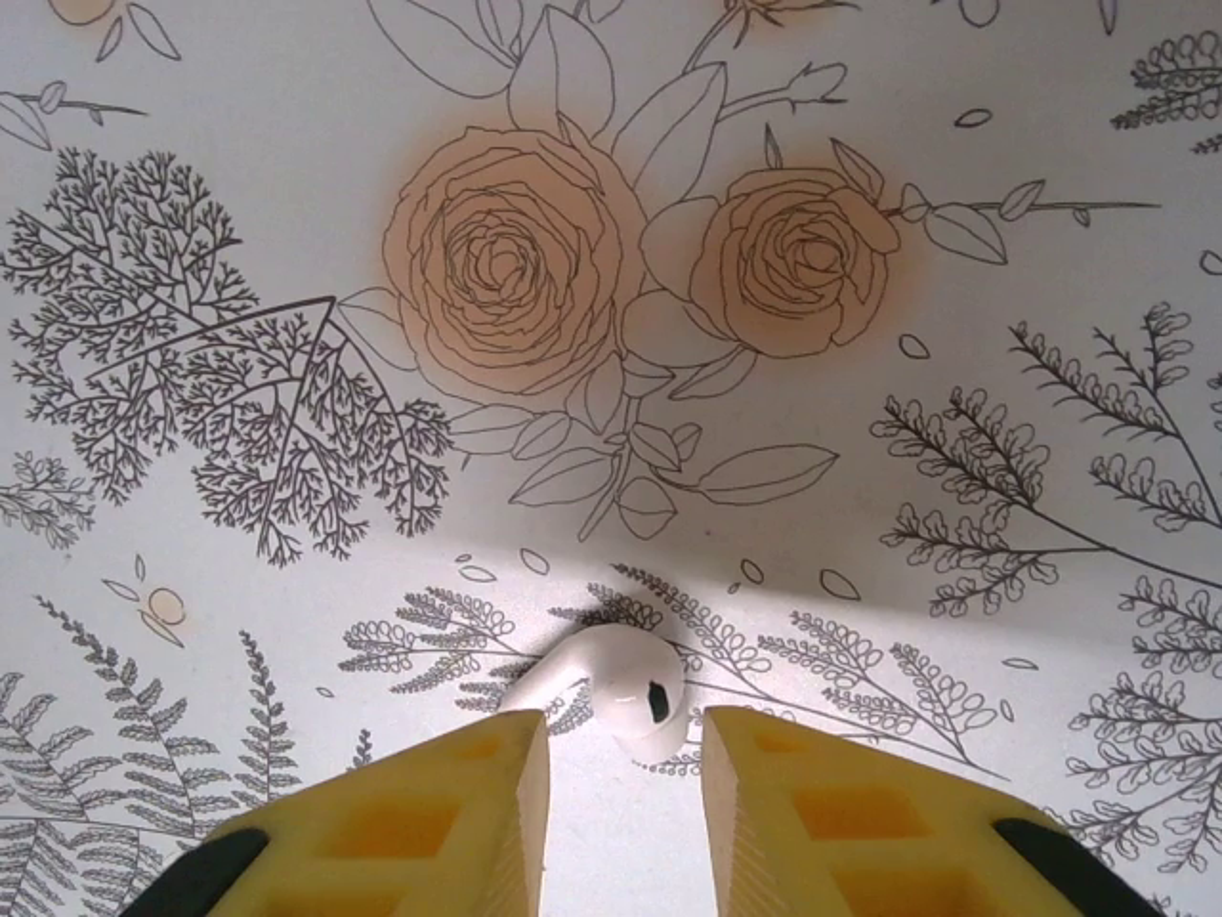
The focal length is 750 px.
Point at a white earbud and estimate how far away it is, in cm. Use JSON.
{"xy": [634, 669], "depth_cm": 11.8}
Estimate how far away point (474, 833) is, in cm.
6.3
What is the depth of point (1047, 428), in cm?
10.3
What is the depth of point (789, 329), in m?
0.11
